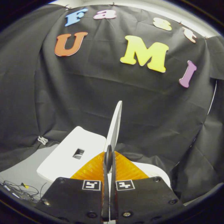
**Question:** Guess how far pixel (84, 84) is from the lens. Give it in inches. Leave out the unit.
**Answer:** 36.1

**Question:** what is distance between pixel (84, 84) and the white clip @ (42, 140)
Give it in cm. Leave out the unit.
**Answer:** 107.5

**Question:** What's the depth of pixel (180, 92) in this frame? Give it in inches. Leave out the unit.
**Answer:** 30.8

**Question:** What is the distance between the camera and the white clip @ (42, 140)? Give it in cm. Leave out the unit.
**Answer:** 112.0

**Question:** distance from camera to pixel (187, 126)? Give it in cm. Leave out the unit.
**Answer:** 87.6

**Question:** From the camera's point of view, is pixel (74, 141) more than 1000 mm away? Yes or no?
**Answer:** No

